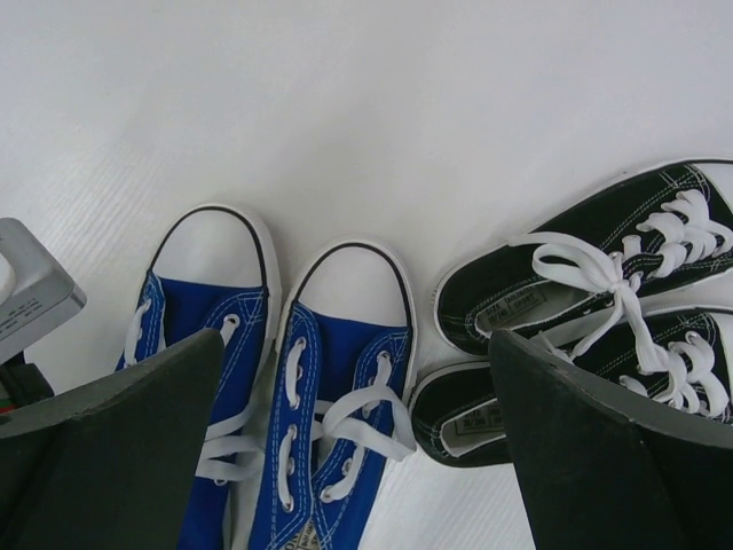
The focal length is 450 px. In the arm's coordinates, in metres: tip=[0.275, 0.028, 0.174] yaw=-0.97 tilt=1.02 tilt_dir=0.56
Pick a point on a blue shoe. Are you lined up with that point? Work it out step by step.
Blue shoe: at (347, 331)
Spot straight below the gripper: (342, 341)
Error right in the picture ≈ 0.003 m
Error up in the picture ≈ 0.006 m
Picture right, in the arm's axes = (cos(yaw), sin(yaw)) = (cos(-0.97), sin(-0.97)) = (0.565, -0.825)
Picture up, in the arm's axes = (-sin(yaw), cos(yaw)) = (0.825, 0.565)
Move = error right · picture right + error up · picture up = 0.003 · (0.565, -0.825) + 0.006 · (0.825, 0.565) = (0.007, 0.001) m
New position = tip + move = (0.275, 0.028) + (0.007, 0.001) = (0.282, 0.029) m
Distance to move = √(0.007² + 0.001²) = 0.007 m
Lined up (within 0.02 m)? 0.007 < 0.02, so yes
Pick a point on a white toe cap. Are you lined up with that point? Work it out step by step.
White toe cap: at (210, 249)
Spot straight below the gripper: (342, 341)
Error right in the picture ≈ -0.081 m
Error up in the picture ≈ 0.055 m
Picture right, in the arm's axes = (cos(yaw), sin(yaw)) = (cos(-0.97), sin(-0.97)) = (0.565, -0.825)
Picture up, in the arm's axes = (-sin(yaw), cos(yaw)) = (0.825, 0.565)
Move = error right · picture right + error up · picture up = -0.081 · (0.565, -0.825) + 0.055 · (0.825, 0.565) = (0.000, 0.098) m
New position = tip + move = (0.275, 0.028) + (0.000, 0.098) = (0.275, 0.126) m
Distance to move = √(0.000² + 0.098²) = 0.098 m
Lined up (within 0.02 m)? 0.098 ≥ 0.02, so no
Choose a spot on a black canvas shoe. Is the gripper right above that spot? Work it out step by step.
Black canvas shoe: at (649, 235)
Spot straight below the gripper: (342, 341)
Error right in the picture ≈ 0.178 m
Error up in the picture ≈ 0.062 m
Picture right, in the arm's axes = (cos(yaw), sin(yaw)) = (cos(-0.97), sin(-0.97)) = (0.565, -0.825)
Picture up, in the arm's axes = (-sin(yaw), cos(yaw)) = (0.825, 0.565)
Move = error right · picture right + error up · picture up = 0.178 · (0.565, -0.825) + 0.062 · (0.825, 0.565) = (0.152, -0.112) m
New position = tip + move = (0.275, 0.028) + (0.152, -0.112) = (0.427, -0.084) m
Distance to move = √(0.152² + (-0.112)²) = 0.189 m
Lined up (within 0.02 m)? 0.189 ≥ 0.02, so no
